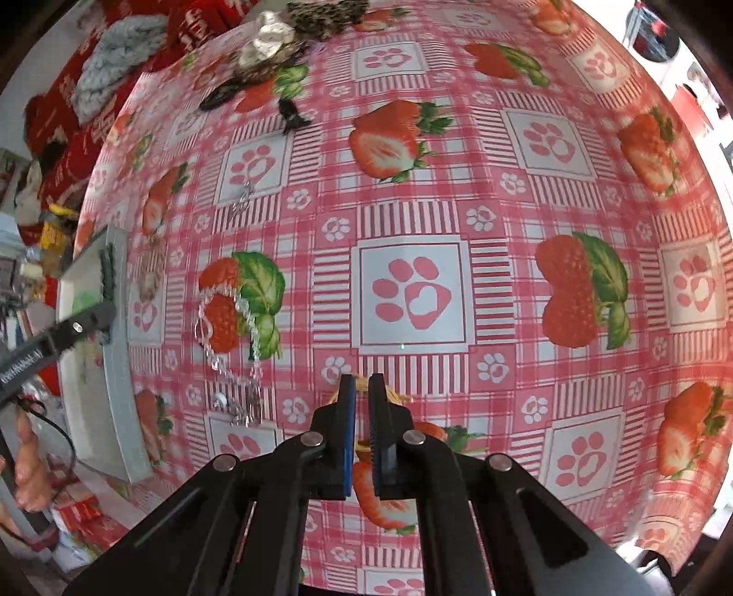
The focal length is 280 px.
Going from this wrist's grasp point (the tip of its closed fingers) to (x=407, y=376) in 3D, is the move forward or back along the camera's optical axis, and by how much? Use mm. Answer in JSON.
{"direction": "forward", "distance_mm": 36}

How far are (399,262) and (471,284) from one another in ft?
0.155

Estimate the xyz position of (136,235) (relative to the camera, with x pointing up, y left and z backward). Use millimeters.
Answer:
(91, 262, -244)

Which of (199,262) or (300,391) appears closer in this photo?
(300,391)

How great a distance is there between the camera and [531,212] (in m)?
0.158

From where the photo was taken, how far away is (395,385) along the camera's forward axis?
0.166 meters

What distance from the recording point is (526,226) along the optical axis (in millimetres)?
158

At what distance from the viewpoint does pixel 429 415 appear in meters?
0.160

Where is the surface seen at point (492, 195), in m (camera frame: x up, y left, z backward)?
(0.080, -0.090, -0.164)

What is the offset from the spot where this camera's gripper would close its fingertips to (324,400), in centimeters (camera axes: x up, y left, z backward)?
(-2.1, 2.4, -4.7)

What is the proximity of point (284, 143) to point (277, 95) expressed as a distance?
0.270 ft

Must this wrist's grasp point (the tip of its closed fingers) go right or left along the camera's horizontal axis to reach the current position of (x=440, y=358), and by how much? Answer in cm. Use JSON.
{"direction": "right", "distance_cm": 4.7}

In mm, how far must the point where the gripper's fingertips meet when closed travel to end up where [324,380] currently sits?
54

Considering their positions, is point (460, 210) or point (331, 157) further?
point (331, 157)

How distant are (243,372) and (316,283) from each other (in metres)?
0.085

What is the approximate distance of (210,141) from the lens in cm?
23.1

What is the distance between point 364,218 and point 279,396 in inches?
5.29

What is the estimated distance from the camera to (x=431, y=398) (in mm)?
161

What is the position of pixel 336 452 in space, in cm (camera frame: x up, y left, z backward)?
(-4.1, 0.7, -7.6)

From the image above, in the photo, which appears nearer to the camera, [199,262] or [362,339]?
[362,339]

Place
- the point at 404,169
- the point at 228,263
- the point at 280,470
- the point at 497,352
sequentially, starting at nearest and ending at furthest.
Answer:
the point at 280,470 → the point at 497,352 → the point at 404,169 → the point at 228,263

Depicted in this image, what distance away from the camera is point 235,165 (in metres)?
0.216

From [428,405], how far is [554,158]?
207mm

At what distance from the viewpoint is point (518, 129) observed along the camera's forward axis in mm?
164

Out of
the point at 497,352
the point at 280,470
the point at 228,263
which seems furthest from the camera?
the point at 228,263

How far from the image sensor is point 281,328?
0.614 feet

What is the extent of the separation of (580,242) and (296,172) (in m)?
0.219
